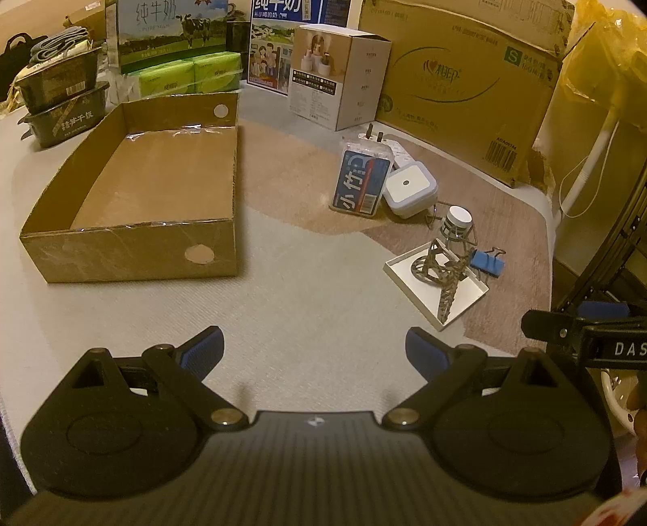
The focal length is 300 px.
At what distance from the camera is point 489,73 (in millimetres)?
384

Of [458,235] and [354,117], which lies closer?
[458,235]

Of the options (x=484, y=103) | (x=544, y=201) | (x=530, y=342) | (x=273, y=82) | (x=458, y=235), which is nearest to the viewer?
(x=530, y=342)

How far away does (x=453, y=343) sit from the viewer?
0.242m

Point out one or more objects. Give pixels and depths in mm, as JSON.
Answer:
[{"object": "empty cardboard tray", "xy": [134, 227], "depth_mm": 198}]

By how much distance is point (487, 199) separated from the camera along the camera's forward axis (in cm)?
43.0

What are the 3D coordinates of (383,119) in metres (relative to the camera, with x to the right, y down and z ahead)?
(0.142, -0.285, 0.575)

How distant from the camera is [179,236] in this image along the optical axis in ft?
0.704

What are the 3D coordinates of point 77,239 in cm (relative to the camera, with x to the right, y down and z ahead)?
(-19.4, -1.3, 18.9)

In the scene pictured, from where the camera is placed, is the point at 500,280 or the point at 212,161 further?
the point at 212,161

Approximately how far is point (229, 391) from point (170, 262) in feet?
0.380

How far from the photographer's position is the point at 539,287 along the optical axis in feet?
0.991

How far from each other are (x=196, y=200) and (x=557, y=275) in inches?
50.65

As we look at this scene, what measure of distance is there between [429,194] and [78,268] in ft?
1.216

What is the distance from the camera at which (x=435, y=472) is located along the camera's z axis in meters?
0.041

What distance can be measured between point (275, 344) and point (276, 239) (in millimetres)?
115

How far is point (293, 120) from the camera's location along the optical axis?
0.525 m

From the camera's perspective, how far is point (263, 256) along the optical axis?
284 mm
